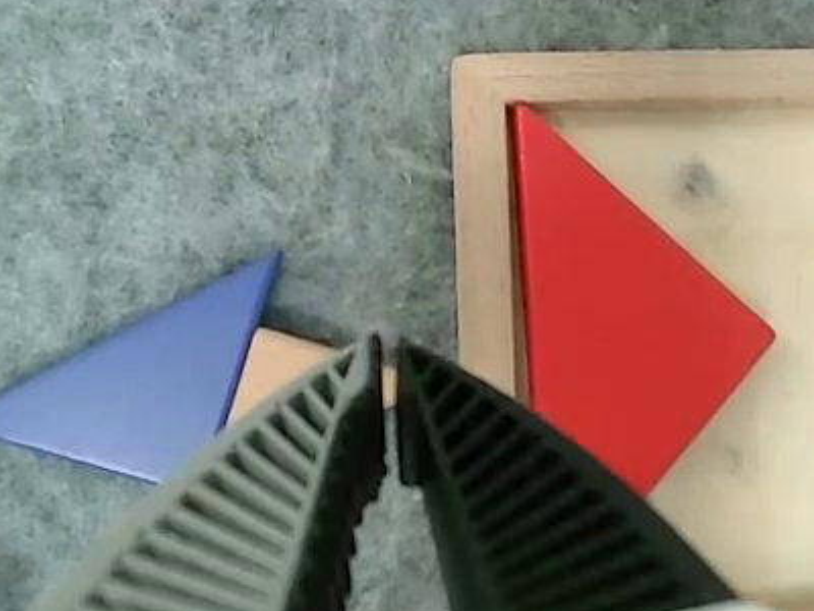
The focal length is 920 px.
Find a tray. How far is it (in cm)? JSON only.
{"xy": [481, 269], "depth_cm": 16.0}
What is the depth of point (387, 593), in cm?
16.4
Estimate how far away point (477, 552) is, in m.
0.092
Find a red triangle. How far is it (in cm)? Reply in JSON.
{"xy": [615, 302], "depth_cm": 15.9}
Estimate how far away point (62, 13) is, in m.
0.161
